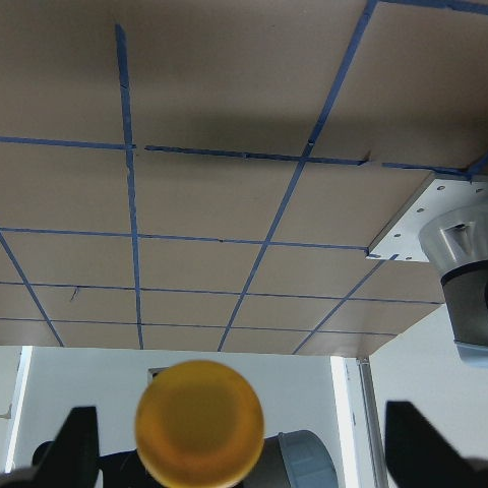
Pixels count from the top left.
To grasp the yellow button, the jaws have to slide left.
